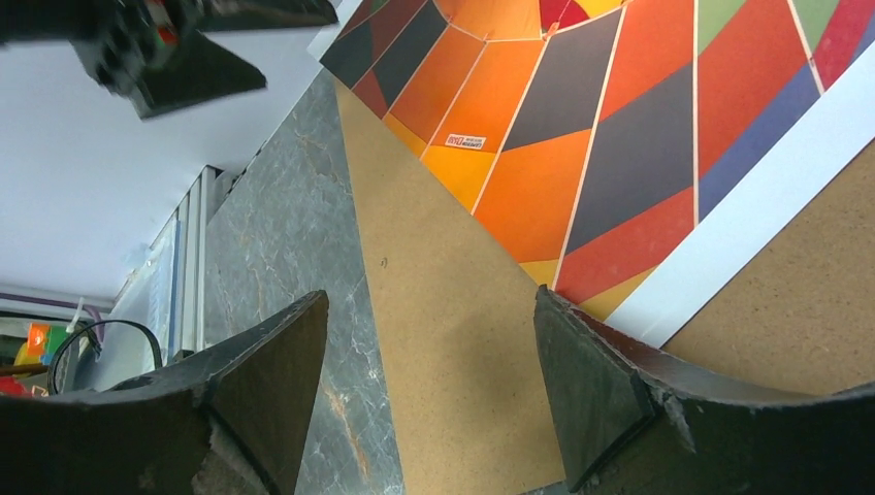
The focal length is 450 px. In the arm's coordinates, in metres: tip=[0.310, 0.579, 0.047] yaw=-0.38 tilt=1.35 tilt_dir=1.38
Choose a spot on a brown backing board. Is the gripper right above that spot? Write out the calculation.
Brown backing board: pixel (451, 286)
Spot straight below the gripper: (485, 317)
Gap right in the image ≈ -0.016 m
Gap up in the image ≈ 0.016 m
Image right, in the arm's axes = (cos(yaw), sin(yaw)) = (cos(-0.38), sin(-0.38)) = (0.929, -0.371)
Image up, in the arm's axes = (-sin(yaw), cos(yaw)) = (0.371, 0.929)
Move = gap right * image right + gap up * image up = -0.016 * (0.929, -0.371) + 0.016 * (0.371, 0.929) = (-0.009, 0.021) m
Target = tip + move = (0.310, 0.579) + (-0.009, 0.021) = (0.301, 0.600) m
Distance to move = sqrt((-0.009)^2 + 0.021^2) = 0.023 m
Lined up (within 0.02 m)? 0.023 >= 0.02, so no
